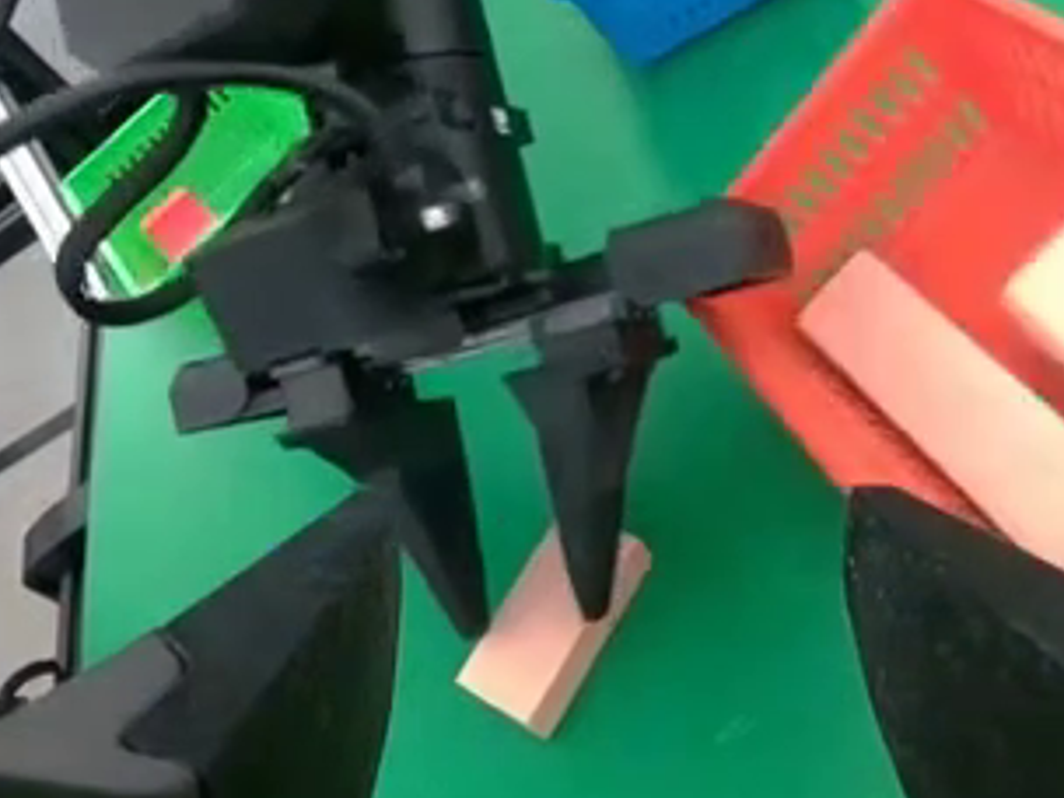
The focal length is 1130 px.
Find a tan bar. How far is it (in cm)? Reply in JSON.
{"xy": [540, 649], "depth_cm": 32.1}
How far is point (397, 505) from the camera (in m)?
0.321
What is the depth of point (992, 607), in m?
0.077
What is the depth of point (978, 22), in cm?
30.7
